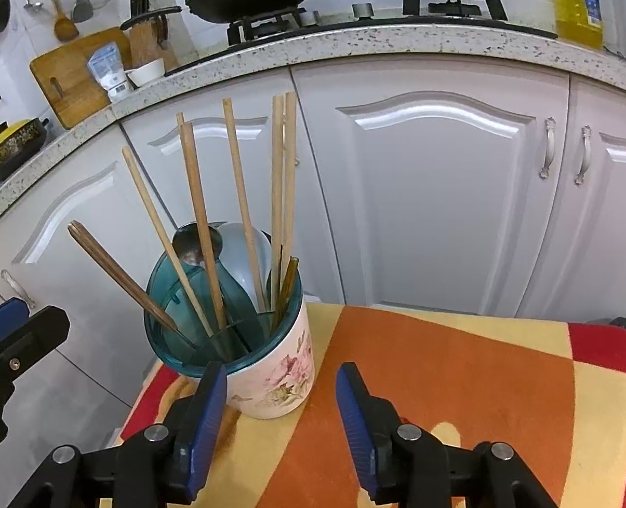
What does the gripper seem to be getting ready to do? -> Possibly pick up a utensil or its holder
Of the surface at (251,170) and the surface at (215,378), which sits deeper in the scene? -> surface at (251,170)
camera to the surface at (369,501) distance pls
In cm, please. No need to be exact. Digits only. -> 19
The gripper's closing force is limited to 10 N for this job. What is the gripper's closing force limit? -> 10 N
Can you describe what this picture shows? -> Dark gripper fingers with blue pads reach toward a floral utensil holder full of chopsticks and spoons, with white kitchen cabinets and a speckled countertop behind it.
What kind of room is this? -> It is a kitchen with white cabinets.
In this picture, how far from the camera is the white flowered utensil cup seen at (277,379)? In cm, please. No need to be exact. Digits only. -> 21
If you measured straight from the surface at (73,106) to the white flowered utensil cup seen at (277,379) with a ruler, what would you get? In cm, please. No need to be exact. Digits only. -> 99
